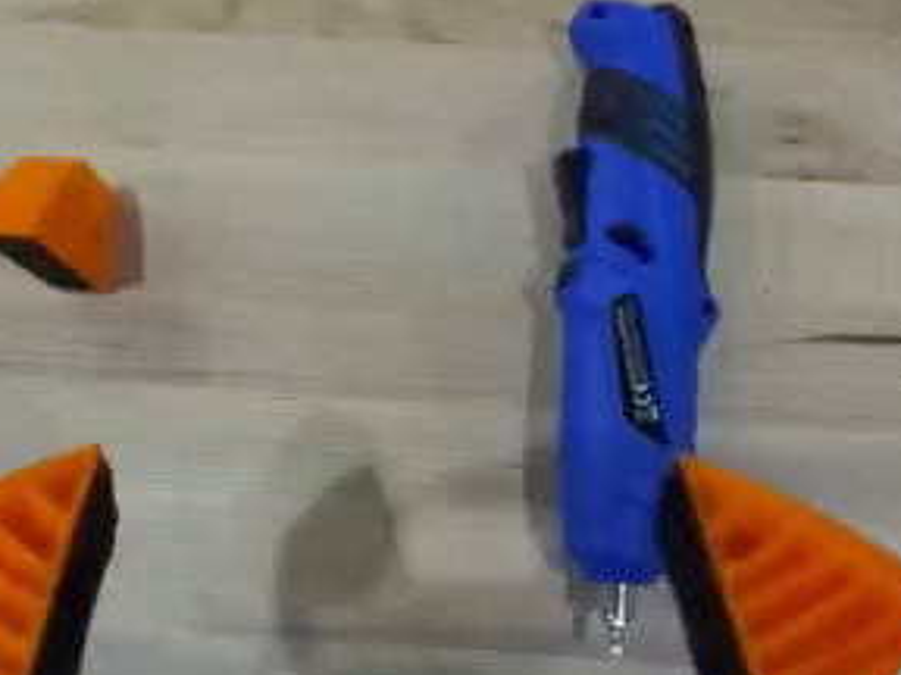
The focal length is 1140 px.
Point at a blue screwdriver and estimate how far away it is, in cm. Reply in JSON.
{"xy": [636, 170], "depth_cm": 38.9}
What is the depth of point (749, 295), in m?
0.42
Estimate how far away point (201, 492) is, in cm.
42.3
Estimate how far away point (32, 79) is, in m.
0.44
